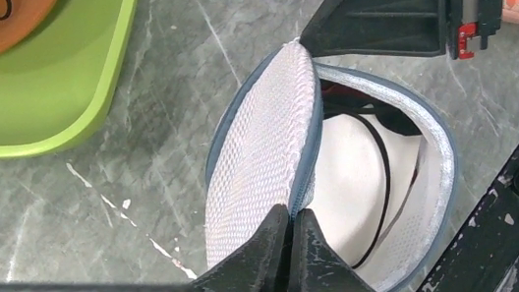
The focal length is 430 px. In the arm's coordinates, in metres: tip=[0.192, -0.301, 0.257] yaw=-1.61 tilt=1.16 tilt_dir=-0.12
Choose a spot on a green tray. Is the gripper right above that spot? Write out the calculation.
Green tray: at (18, 105)
Where the gripper would land: (256, 254)
Gap right in the image ~ -0.216 m
Gap up in the image ~ 0.123 m
Image right, in the arm's axes = (cos(yaw), sin(yaw)) = (cos(-1.61), sin(-1.61)) = (-0.039, -0.999)
Image up, in the arm's axes = (-sin(yaw), cos(yaw)) = (0.999, -0.039)
Move = gap right * image right + gap up * image up = -0.216 * (-0.039, -0.999) + 0.123 * (0.999, -0.039) = (0.131, 0.211) m
Target = tip + move = (0.192, -0.301) + (0.131, 0.211) = (0.323, -0.090) m
Distance to move = sqrt(0.131**2 + 0.211**2) = 0.248 m
Lined up (within 0.02 m)? 0.248 >= 0.02, so no
